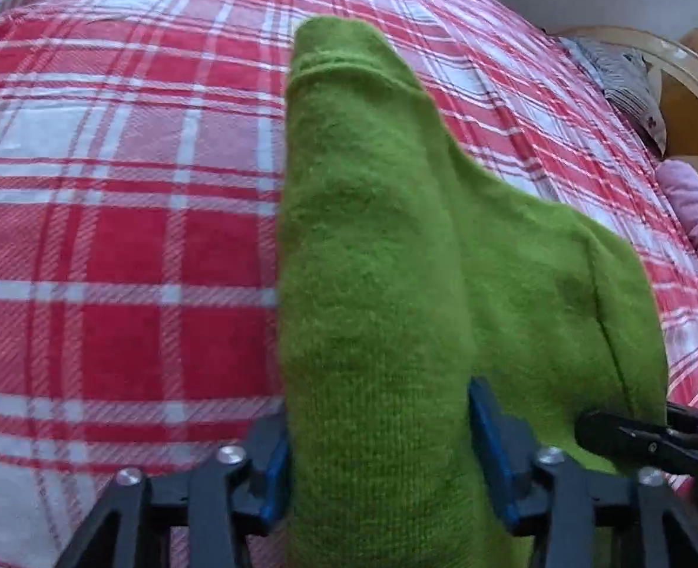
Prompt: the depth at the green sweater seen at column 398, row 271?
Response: approx. 10.5 cm

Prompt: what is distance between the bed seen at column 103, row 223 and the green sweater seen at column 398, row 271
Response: approx. 11.6 cm

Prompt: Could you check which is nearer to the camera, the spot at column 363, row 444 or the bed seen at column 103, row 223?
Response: the spot at column 363, row 444

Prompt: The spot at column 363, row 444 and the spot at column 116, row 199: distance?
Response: approx. 13.3 cm

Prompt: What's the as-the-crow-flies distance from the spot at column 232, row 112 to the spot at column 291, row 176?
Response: approx. 8.8 cm

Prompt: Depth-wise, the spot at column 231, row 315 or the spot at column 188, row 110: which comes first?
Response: the spot at column 231, row 315

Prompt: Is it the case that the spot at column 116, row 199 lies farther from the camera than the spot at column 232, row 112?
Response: no

